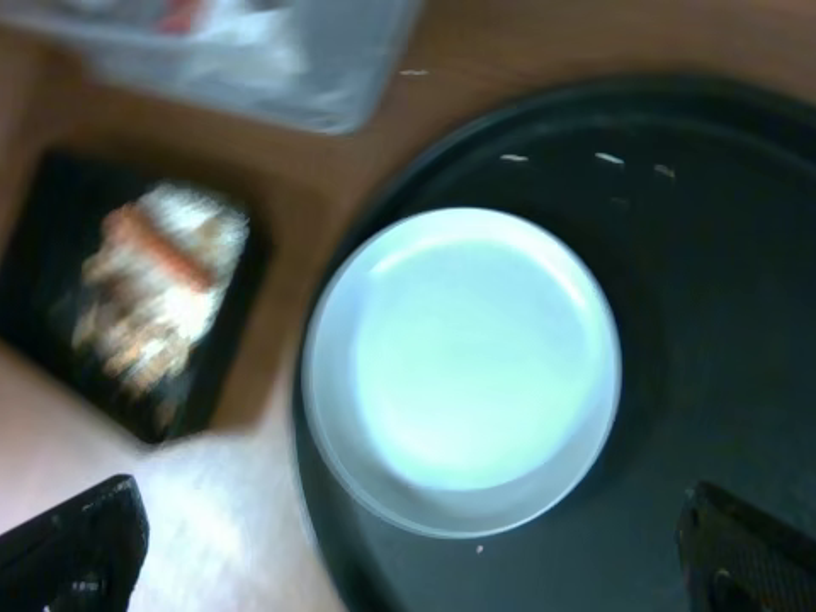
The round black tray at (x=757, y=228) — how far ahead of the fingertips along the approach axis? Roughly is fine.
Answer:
20 cm.
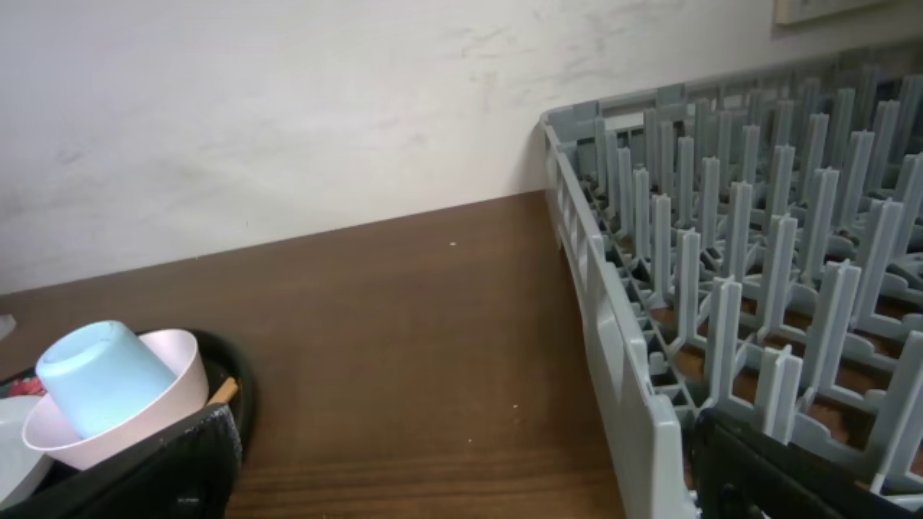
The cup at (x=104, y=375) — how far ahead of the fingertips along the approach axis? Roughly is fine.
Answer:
19 cm.
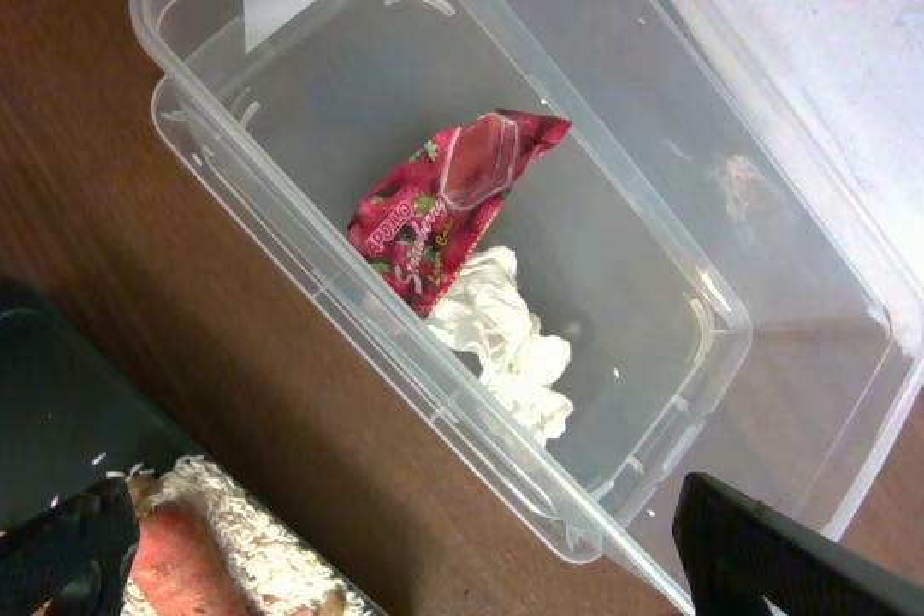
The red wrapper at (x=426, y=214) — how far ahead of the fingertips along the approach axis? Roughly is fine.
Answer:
19 cm.
